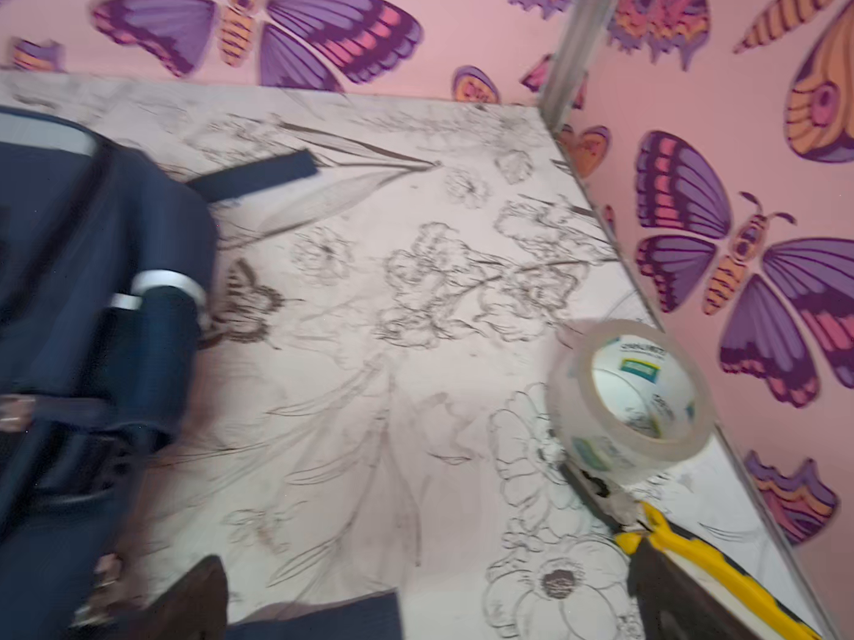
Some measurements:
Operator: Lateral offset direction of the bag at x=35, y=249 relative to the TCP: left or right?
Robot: left
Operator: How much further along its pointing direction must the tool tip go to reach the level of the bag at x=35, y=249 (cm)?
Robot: 14.4
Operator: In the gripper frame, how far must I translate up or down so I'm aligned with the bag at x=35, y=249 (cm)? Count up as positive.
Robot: 3.4
